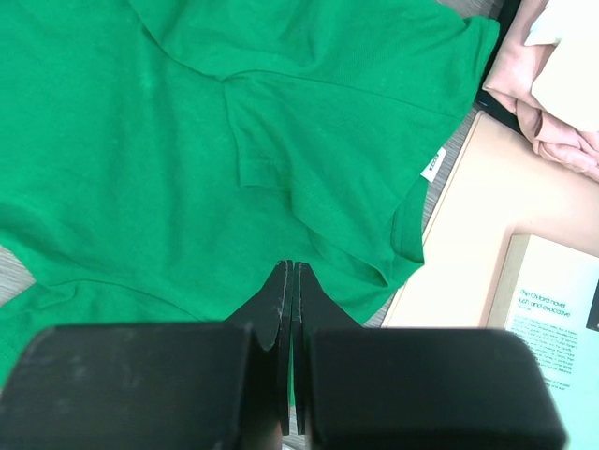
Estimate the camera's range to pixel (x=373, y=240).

280 millimetres

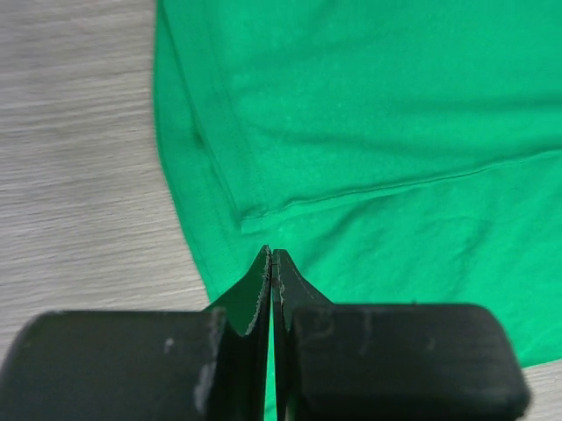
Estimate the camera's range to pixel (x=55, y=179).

205 millimetres

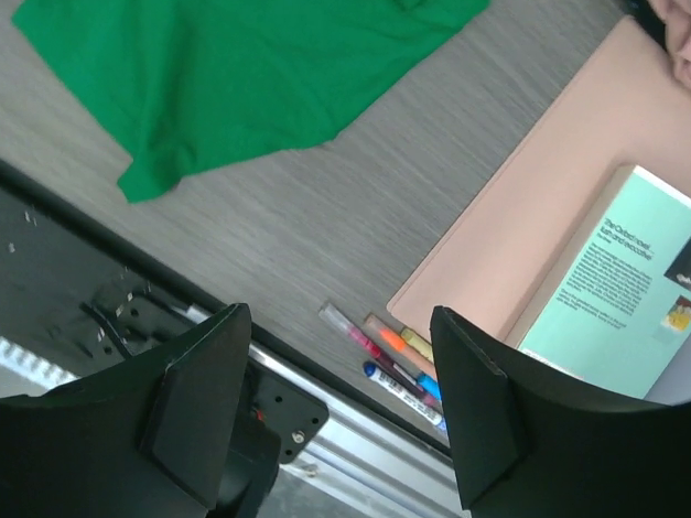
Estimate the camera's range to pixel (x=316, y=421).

394 millimetres

